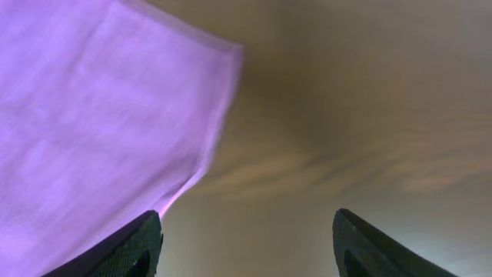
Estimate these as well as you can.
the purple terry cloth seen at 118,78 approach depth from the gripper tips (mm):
160
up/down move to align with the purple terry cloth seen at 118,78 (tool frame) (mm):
26 up
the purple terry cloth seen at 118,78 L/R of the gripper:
left
